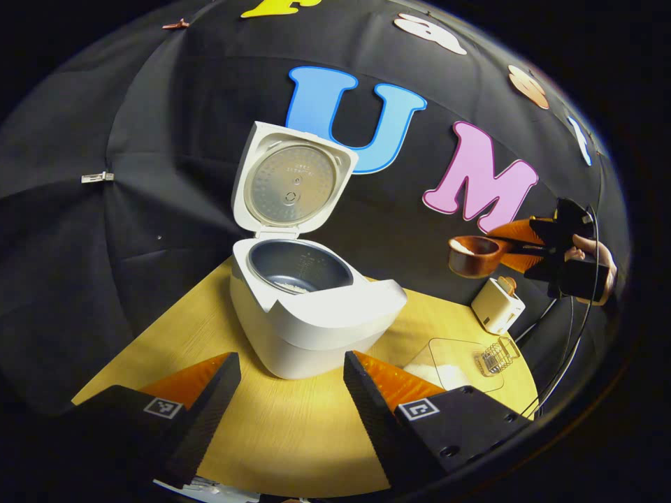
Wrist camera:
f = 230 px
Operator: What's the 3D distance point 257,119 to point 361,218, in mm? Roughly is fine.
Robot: Estimated: 405 millimeters.
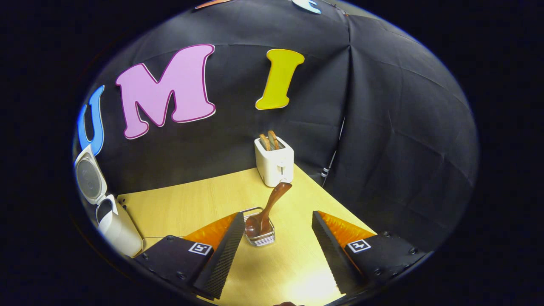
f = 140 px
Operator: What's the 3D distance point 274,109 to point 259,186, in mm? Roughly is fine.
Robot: Estimated: 370 millimeters.
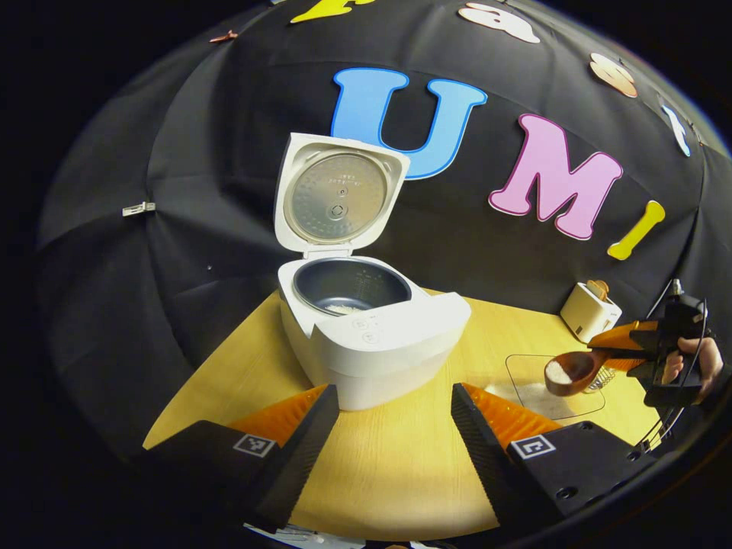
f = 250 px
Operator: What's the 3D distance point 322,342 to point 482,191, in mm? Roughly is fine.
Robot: Estimated: 498 millimeters.
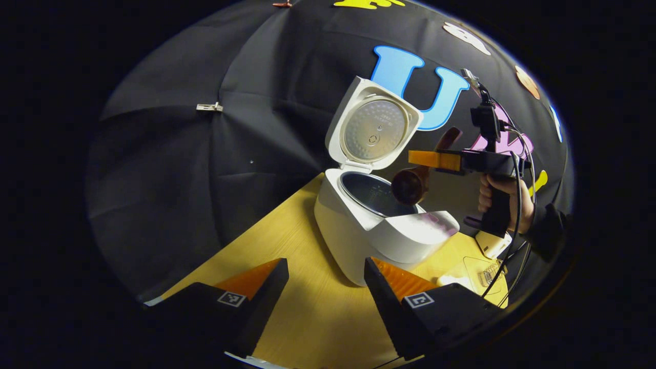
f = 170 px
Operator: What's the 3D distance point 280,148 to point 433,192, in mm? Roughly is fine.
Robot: Estimated: 657 millimeters.
